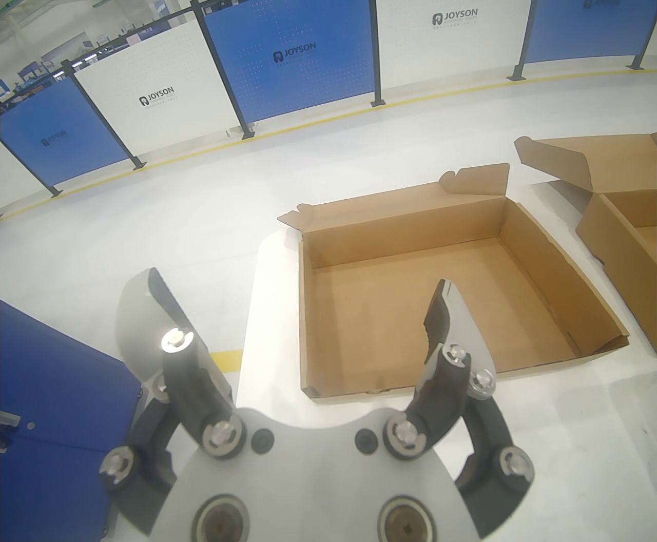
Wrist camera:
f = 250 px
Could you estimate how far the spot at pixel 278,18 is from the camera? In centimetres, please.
It's about 214.8 centimetres away.

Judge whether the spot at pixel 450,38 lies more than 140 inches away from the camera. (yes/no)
no

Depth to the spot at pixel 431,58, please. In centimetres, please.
Close to 245.6 centimetres.

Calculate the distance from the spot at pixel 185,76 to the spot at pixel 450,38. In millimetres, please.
2774 millimetres

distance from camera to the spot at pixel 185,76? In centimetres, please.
The spot at pixel 185,76 sits about 251.1 centimetres away.

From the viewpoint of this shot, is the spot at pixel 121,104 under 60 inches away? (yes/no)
no

